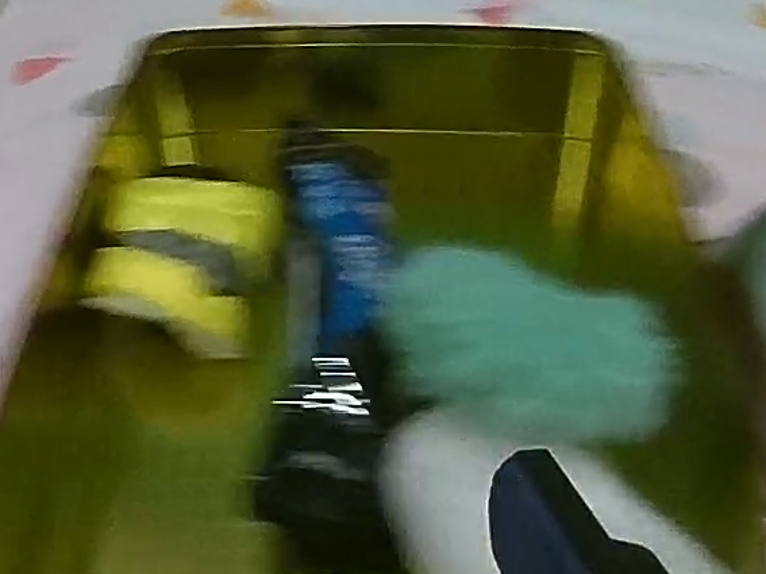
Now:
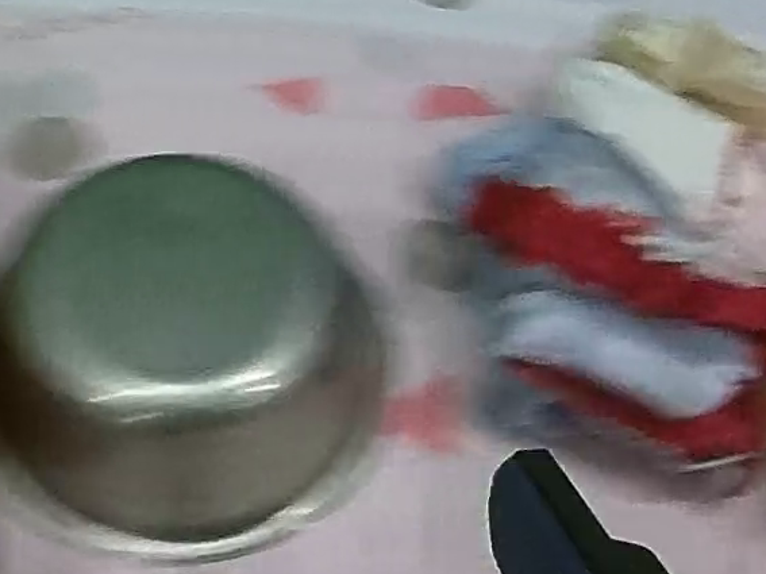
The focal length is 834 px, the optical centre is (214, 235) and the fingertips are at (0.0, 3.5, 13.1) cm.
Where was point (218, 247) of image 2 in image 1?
out of view
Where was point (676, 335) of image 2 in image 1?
out of view
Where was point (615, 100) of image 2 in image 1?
out of view
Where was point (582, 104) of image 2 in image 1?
out of view
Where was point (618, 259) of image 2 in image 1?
out of view
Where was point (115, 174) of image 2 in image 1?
out of view
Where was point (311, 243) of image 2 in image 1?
out of view
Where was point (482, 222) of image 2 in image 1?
out of view
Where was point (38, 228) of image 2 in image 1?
[748, 240]
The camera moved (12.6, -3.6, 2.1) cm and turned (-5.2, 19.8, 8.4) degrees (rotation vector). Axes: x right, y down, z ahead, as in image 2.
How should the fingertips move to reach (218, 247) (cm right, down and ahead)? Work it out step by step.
Same point in image 1: out of view, so can't triangulate
Depth by eye ≈ 21.8 cm
Right of the camera = (x - centre x) · depth / focal length = (218 - 214) · 21.8 / 834 = 0.1 cm
Down from the camera = (y - centre y) · depth / focal length = (247 - 235) · 21.8 / 834 = 0.3 cm
Offset = (right, down, depth) - fingertips = (0.1, 0.3, 21.8) - (0.0, 3.5, 13.1) = (0.1, -3.2, 8.7) cm
Would the fingertips close on that exact spot? no
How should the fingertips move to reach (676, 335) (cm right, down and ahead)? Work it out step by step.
Same point in image 1: out of view, so can't triangulate
Depth by eye ≈ 20.4 cm
Right of the camera ≈ 12.8 cm
Down from the camera ≈ 2.8 cm
Offset = (right, down, depth) - fingertips = (12.8, 2.8, 20.4) - (0.0, 3.5, 13.1) = (12.8, -0.7, 7.3) cm
Would the fingertips close on that exact spot? no
